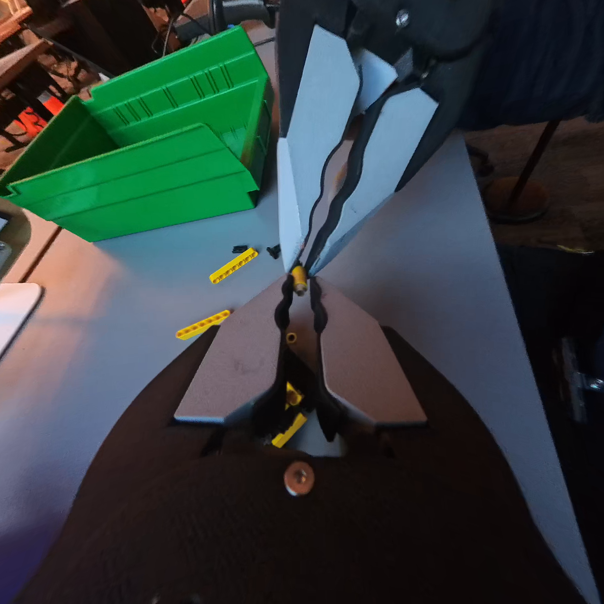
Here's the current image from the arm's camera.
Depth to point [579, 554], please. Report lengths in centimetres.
11.8 centimetres
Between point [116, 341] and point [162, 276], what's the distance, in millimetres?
83 millimetres
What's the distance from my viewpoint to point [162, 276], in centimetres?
29.3 centimetres
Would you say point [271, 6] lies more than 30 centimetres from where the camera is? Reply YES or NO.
YES
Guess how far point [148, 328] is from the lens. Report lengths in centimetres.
26.1 centimetres
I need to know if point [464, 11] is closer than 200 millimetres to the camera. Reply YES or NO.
YES
